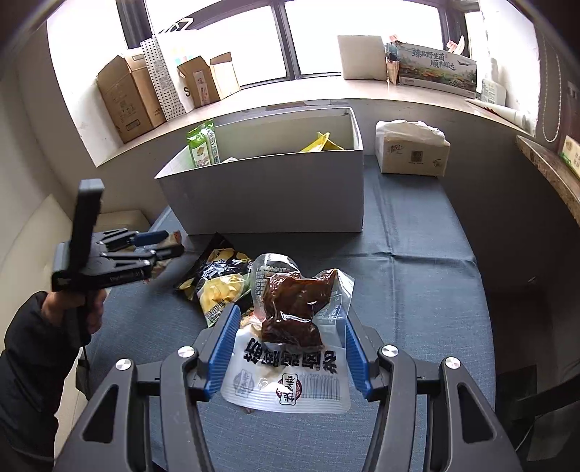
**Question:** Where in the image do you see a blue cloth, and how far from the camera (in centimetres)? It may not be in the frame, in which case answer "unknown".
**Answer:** (417, 291), 21.8 centimetres

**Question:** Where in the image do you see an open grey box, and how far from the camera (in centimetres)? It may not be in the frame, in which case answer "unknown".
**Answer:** (268, 196), 27.3 centimetres

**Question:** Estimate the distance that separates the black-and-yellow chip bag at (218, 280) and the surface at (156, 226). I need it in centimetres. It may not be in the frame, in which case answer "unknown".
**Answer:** 27.4

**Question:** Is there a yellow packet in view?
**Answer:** Yep.

